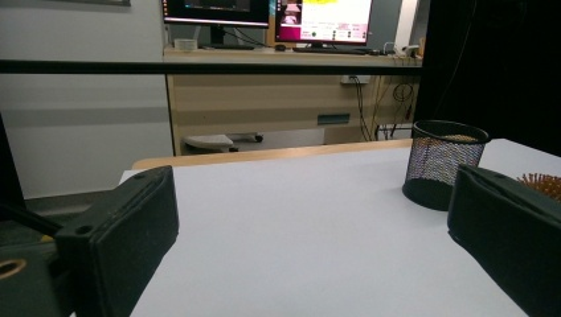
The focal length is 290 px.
[request] Measure how far point 117,90 and point 330,287 are from each other. Answer in centimeters. Reply in plain English.
[reply] My estimate is 136 cm.
[request] What distance separates point 93,87 from point 138,112, in centimeters? Reply in plain English.
[reply] Around 20 cm.
[request] What is the distance between point 184,81 and point 328,16, measured point to point, in centimeters? Reply in plain English.
[reply] I'd say 100 cm.
[request] Work out which of point 328,16 and point 184,81 is closer to the camera. Reply in plain English.
[reply] Point 184,81 is closer.
[request] Camera-to-point 330,287 range, in centimeters? Reply in plain English.
[reply] About 25 cm from the camera.
[request] What is the depth value of point 188,149, in centimeters? Reply in plain English.
[reply] 212 cm or so.
[request] How far back from the lens is point 117,90, in centimeters? Reply in plain English.
[reply] Roughly 128 cm.
[request] Could you estimate how far point 138,112 is from the camera, in centimeters? Reply in plain English.
[reply] Roughly 134 cm.
